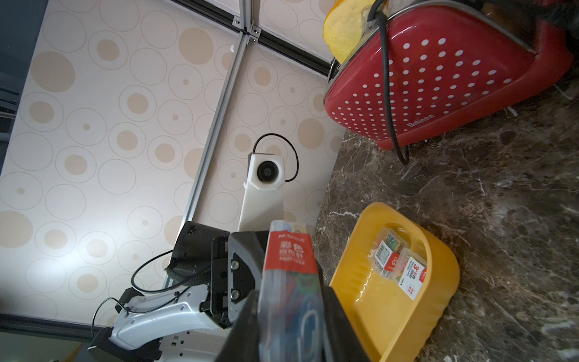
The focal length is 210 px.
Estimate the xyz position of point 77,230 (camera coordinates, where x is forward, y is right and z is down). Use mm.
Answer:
(644, -655, 141)

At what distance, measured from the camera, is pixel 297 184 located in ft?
2.53

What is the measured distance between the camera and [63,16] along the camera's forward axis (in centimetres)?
58.2

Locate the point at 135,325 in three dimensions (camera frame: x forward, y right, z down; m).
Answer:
(0.320, -0.238, 0.206)

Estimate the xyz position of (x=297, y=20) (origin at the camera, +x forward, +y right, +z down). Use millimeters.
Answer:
(581, 22, -421)

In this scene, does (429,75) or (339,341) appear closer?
(339,341)

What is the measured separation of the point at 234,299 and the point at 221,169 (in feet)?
1.94

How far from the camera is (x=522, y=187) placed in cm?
22.6

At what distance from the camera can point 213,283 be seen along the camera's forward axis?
19.5cm

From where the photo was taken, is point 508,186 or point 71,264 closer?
point 508,186

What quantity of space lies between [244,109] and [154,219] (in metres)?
0.45

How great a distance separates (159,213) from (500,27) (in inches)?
32.81

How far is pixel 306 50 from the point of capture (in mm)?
694

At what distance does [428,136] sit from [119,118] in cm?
81.2

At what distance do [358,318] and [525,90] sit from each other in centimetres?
39.7

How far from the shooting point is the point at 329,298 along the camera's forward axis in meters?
0.09

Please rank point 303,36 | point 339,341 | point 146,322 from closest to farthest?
point 339,341, point 146,322, point 303,36

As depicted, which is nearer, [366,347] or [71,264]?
[366,347]

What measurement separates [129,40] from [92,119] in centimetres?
24.7

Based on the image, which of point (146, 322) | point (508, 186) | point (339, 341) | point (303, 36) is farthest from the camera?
point (303, 36)

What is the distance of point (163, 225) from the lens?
0.69m

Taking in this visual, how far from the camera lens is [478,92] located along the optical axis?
0.25 m

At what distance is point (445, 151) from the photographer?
327 millimetres
